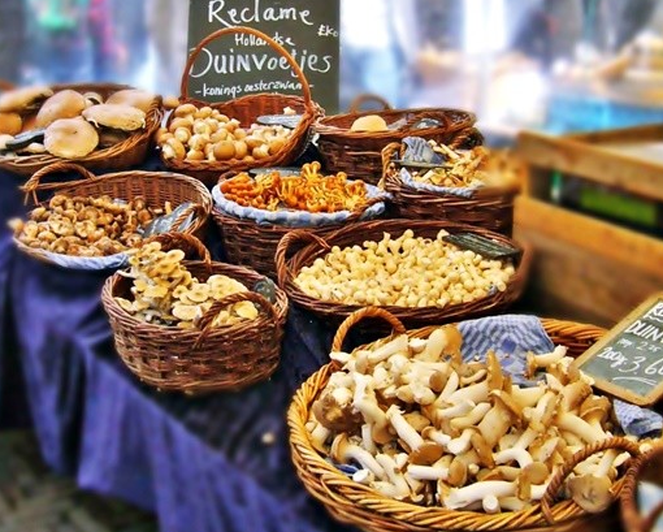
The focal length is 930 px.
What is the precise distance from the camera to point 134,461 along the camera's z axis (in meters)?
1.62

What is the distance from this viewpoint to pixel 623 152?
154 centimetres

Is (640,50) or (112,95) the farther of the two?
(112,95)

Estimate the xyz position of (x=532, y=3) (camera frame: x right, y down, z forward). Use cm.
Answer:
(35, -45, 160)

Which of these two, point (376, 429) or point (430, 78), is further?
point (430, 78)

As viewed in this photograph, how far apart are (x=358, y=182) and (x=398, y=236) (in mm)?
142

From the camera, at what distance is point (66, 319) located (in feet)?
5.62

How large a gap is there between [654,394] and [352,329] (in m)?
0.53

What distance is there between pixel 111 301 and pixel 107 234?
0.25 meters

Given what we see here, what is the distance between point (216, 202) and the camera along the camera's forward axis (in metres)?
1.86

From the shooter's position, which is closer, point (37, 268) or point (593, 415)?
point (593, 415)

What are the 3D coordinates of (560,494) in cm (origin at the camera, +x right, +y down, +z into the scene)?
(32, 32, 129)

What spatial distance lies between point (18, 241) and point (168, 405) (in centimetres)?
47

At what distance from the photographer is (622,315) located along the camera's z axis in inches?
63.1

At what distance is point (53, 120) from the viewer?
1.90 m

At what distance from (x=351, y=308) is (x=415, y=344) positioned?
0.17 m

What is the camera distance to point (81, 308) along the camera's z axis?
5.64 ft

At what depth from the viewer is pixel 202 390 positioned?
156 cm

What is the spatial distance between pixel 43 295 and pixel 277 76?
658 mm

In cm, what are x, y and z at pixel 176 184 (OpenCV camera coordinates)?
(-33, -17, 195)

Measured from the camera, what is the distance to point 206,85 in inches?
78.0
